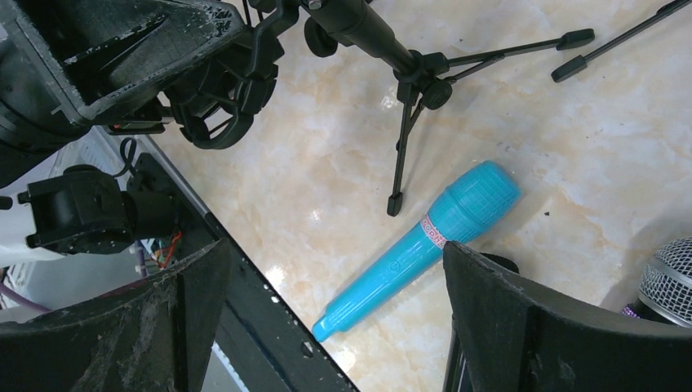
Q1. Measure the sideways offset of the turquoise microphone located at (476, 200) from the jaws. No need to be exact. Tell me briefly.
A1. About 0.10 metres right.

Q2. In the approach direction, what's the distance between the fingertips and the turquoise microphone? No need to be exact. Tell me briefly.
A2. 0.08 metres more.

